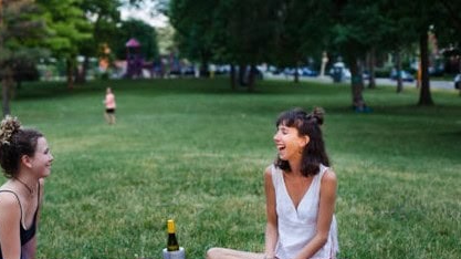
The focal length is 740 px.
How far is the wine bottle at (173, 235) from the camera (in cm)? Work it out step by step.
Edge pixels: (172, 219), (172, 251)
True span ≈ 26.2 cm
Apparent span = 251 - 219 = 32 px
Distance from the camera = focal length · true span / apparent span = 740 · 26.2 / 32 = 605.9 cm
